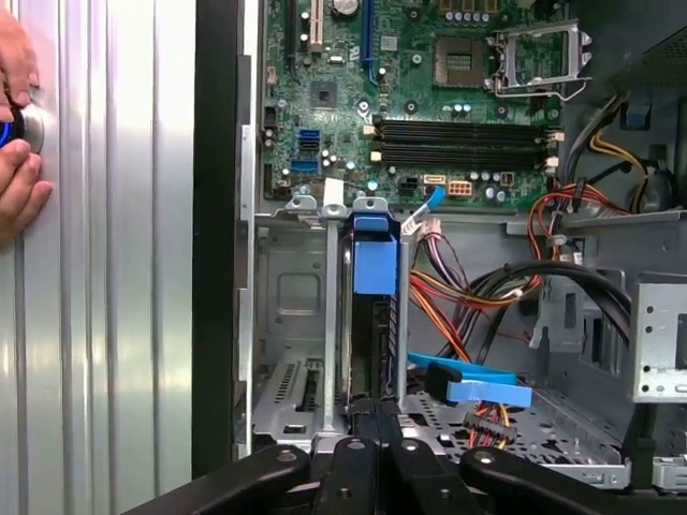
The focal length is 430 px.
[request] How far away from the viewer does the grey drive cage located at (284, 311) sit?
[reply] Roughly 363 mm.
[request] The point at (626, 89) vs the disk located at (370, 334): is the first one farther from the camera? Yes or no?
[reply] Yes.
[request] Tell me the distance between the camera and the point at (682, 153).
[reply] Roughly 353 mm.
